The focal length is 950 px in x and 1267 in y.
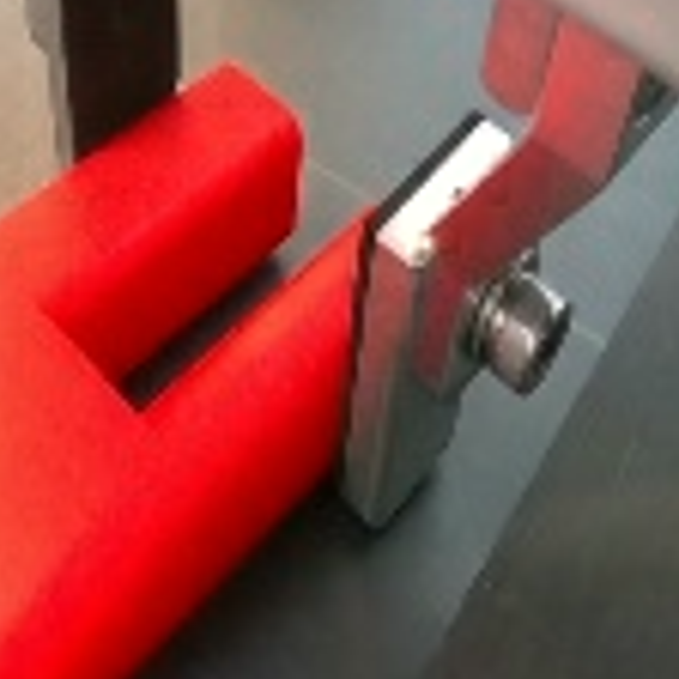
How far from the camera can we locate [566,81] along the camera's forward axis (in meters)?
0.109

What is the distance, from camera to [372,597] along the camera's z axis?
132 millimetres

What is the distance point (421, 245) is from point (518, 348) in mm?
17

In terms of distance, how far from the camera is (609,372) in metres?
0.146

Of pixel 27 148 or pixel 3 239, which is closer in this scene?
pixel 3 239

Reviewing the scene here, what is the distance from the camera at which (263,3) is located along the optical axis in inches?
8.37

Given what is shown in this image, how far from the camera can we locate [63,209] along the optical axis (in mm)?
148

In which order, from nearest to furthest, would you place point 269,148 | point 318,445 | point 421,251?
point 421,251 < point 318,445 < point 269,148

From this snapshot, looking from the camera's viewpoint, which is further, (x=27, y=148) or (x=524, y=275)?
(x=27, y=148)

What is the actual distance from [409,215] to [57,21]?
0.061 meters

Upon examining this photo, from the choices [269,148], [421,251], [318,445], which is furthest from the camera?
[269,148]

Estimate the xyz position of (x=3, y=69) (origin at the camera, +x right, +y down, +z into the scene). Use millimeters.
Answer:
(-68, -41, 190)

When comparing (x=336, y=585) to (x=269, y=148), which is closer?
(x=336, y=585)

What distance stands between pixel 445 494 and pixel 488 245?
0.120ft

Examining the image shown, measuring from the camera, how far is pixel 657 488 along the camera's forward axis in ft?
0.379

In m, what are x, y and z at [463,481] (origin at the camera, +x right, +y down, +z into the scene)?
(0.018, 0.016, 0.146)

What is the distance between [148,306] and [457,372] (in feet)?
0.161

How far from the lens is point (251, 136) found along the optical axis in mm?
162

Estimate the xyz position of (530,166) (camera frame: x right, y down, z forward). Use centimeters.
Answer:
(2.1, -1.4, 11.3)

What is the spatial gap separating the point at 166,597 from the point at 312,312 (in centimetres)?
3.9

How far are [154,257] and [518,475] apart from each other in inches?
2.40

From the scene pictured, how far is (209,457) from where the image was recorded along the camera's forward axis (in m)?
0.124

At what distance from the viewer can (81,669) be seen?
11.0cm
